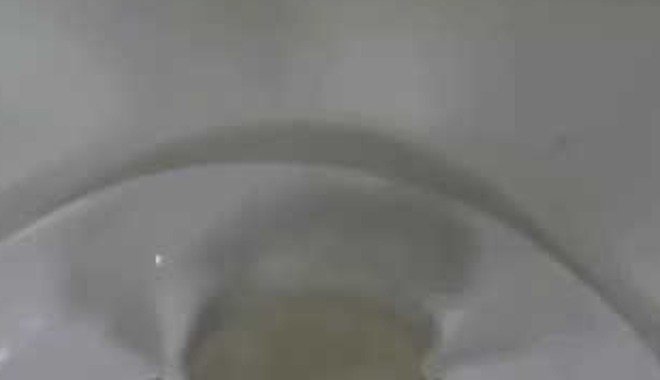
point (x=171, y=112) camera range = 26 cm
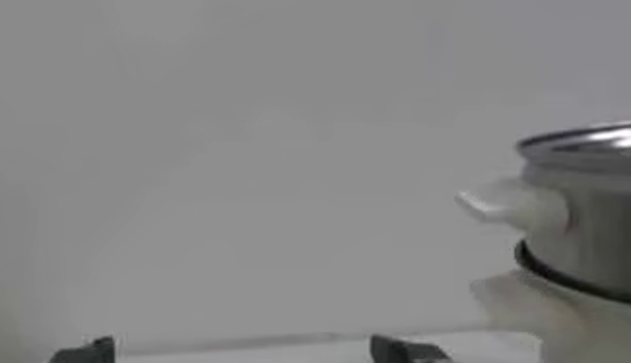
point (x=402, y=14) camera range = 67 cm
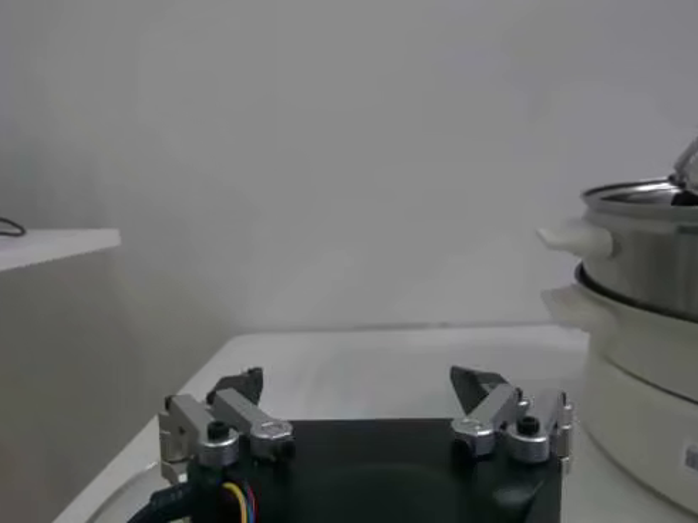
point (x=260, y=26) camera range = 66 cm
